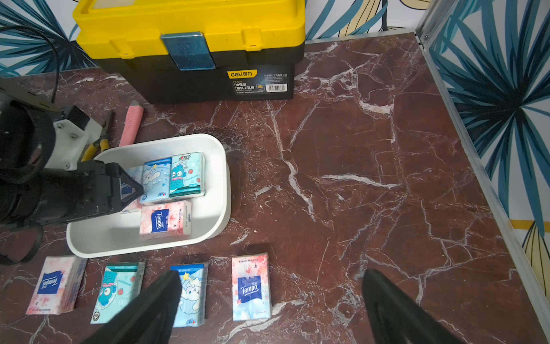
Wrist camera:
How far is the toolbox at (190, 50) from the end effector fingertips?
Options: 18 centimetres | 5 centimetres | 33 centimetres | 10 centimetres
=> 33 centimetres
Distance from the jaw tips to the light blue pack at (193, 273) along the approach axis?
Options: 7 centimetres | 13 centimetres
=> 13 centimetres
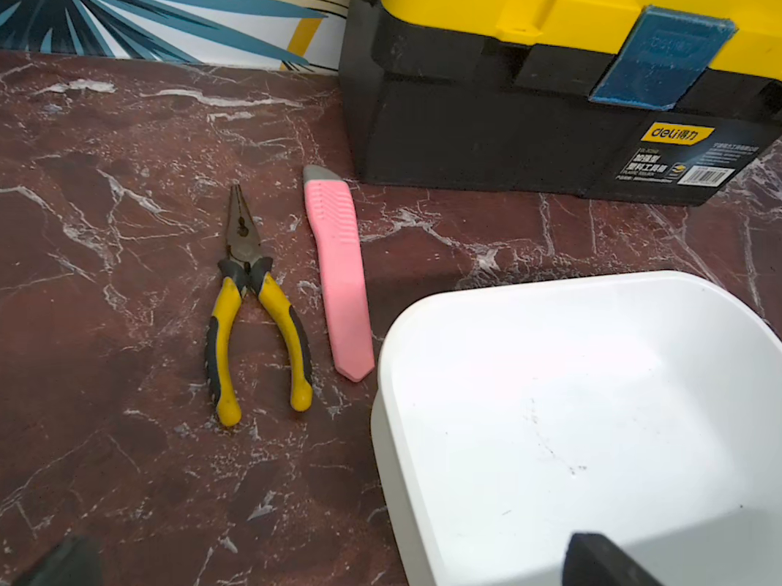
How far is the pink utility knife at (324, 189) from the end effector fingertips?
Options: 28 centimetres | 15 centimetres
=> 28 centimetres
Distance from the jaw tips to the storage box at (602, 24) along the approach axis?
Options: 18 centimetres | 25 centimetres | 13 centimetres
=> 25 centimetres
